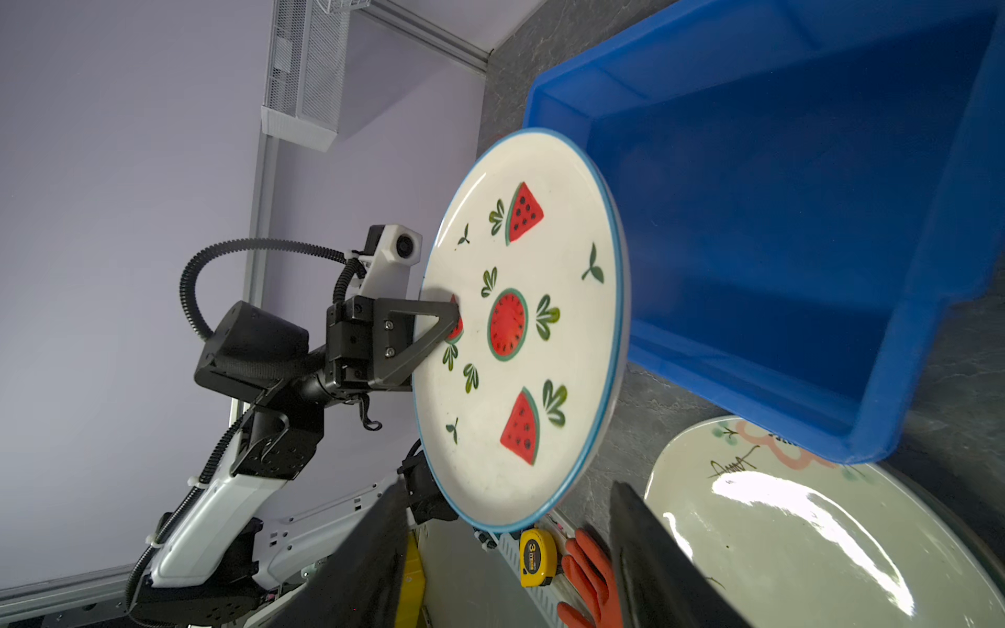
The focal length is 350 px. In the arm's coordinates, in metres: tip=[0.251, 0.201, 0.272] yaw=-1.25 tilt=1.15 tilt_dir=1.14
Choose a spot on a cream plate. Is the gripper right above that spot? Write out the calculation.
Cream plate: at (514, 387)
Spot straight below the gripper: (777, 443)
Offset right in the image ≈ -0.077 m
Offset up in the image ≈ 0.026 m
Image right, in the arm's axes = (cos(yaw), sin(yaw)) = (cos(-1.25), sin(-1.25)) = (0.315, -0.949)
Image up, in the arm's axes = (-sin(yaw), cos(yaw)) = (0.949, 0.315)
Move = offset right × image right + offset up × image up = -0.077 × (0.315, -0.949) + 0.026 × (0.949, 0.315) = (0.000, 0.081) m
New position = tip + move = (0.251, 0.201) + (0.000, 0.081) = (0.251, 0.282) m
Length of the move = √(0.000² + 0.081²) = 0.081 m
Lined up (within 0.02 m)? 0.081 ≥ 0.02, so no
